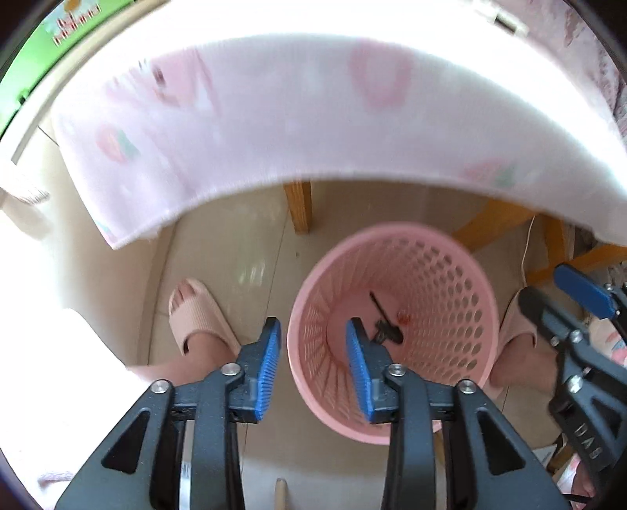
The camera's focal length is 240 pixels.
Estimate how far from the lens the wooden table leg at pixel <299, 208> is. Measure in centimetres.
37.0
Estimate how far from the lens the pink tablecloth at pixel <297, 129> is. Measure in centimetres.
7.8
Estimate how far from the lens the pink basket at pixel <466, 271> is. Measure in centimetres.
24.9
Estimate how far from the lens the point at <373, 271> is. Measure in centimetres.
36.3
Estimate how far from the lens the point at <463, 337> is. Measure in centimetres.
27.1
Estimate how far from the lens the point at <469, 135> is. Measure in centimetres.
6.0
